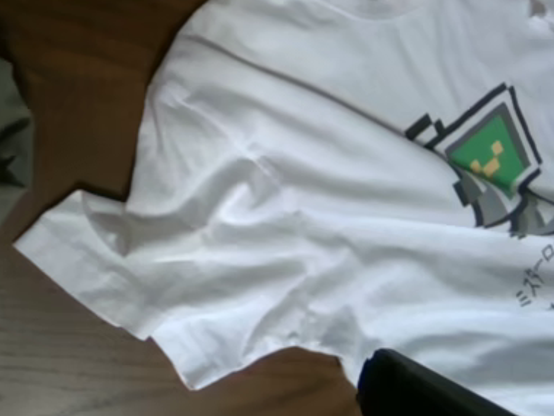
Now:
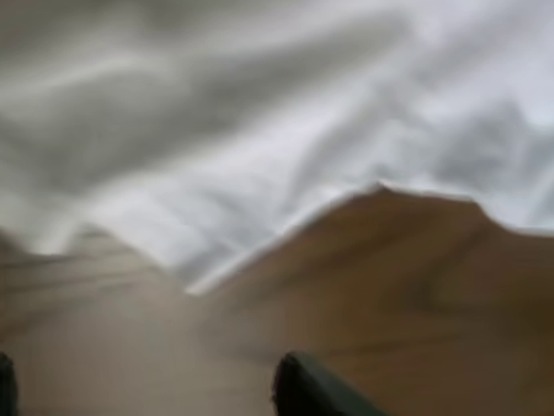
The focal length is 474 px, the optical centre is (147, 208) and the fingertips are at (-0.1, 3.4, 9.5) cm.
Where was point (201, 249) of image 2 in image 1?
[203, 364]
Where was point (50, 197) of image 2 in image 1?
[142, 314]
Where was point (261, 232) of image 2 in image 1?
[235, 361]
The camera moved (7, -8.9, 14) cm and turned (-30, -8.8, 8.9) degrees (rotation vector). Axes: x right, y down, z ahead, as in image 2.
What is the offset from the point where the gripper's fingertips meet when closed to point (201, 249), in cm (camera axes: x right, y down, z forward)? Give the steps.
Same point in image 1: (203, 364)
Lens distortion: small
Corrected for the turn = (203, 364) rotated by (30, 8.8, -8.9) degrees = (282, 94)
Parallax in y = 94 − 249 = -155 px
Pixels from centre = 94 − 208 = -114 px
Depth = (focal length × move down − pixels from centre × move ahead) / parallax = (474 × (-8.9) − (-114) × 14) / (-155) = (-4218.6 − (-1596)) / (-155) = -2622.6 / (-155) = 16.9 cm
Right of the camera = (x − centre x) × depth / focal length = (201 − 147) × 16.9 / 474 = 1.9 cm
Down from the camera = (y − centre y) × depth / focal length = (249 − 208) × 16.9 / 474 = 1.5 cm
Offset = (right, down, depth) − fingertips = (1.9, 1.5, 16.9) − (-0.1, 3.4, 9.5) = (2.0, -1.9, 7.4) cm
Between the fingers? no
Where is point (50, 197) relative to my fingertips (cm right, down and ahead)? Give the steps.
Same point in image 1: (142, 314)
Lens distortion: small
Corrected for the turn = (142, 314) rotated by (30, 8.8, -8.9) degrees = (214, 53)
Parallax in x = 214 − 50 = 164 px
Pixels from centre = 214 − 147 = 67 px
Depth = (focal length × move right − pixels from centre × move ahead) / parallax = (474 × 7 − 67 × 14) / 164 = (3318 − 938) / 164 = 2380 / 164 = 14.5 cm
Right of the camera = (x − centre x) × depth / focal length = (50 − 147) × 14.5 / 474 = -3.0 cm
Down from the camera = (y − centre y) × depth / focal length = (197 − 208) × 14.5 / 474 = -0.3 cm
Offset = (right, down, depth) − fingertips = (-3.0, -0.3, 14.5) − (-0.1, 3.4, 9.5) = (-2.9, -3.7, 5.0) cm
Between the fingers? no
